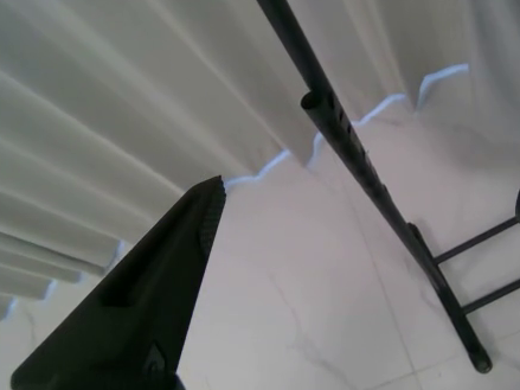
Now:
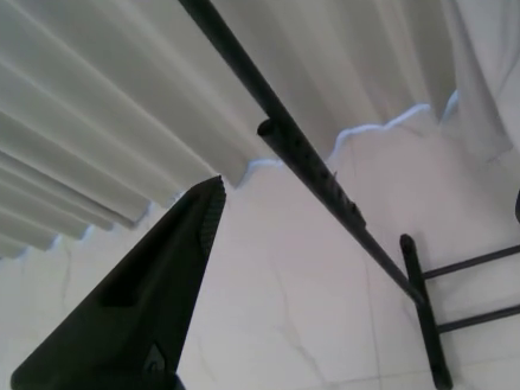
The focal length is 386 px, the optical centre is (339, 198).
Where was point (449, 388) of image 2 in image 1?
[489, 366]
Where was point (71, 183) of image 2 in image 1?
[27, 235]
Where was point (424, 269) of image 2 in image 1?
[435, 254]
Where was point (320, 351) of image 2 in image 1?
[345, 360]
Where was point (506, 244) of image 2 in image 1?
[510, 214]
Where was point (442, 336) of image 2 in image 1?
[469, 316]
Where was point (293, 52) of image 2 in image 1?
[262, 56]
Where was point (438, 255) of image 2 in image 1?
[445, 238]
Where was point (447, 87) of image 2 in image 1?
[418, 73]
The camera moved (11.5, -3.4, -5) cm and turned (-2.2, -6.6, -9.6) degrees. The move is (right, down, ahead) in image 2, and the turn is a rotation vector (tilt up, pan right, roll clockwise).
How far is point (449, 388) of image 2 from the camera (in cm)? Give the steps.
Same point in image 1: (489, 366)
Lens distortion: small
With the camera's turn undone = (489, 366) rotated by (2.2, 6.6, 9.6) degrees = (509, 383)
Parallax in x = 509 - 449 = 60 px
Pixels from centre = 509 - 339 = 170 px
Depth = (focal length * move right - pixels from centre * move ahead) / parallax = (386 * 11.5 - 170 * (-5)) / 60 = (4439 - (-850)) / 60 = 5289 / 60 = 88.2 cm
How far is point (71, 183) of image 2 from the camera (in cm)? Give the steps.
Same point in image 1: (27, 235)
Lens distortion: small
With the camera's turn undone = (27, 235) rotated by (2.2, 6.6, 9.6) degrees = (94, 173)
Parallax in x = 94 - 71 = 23 px
Pixels from centre = 94 - 339 = -245 px
Depth = (focal length * move right - pixels from centre * move ahead) / parallax = (386 * 11.5 - (-245) * (-5)) / 23 = (4439 - 1225) / 23 = 3214 / 23 = 139.7 cm
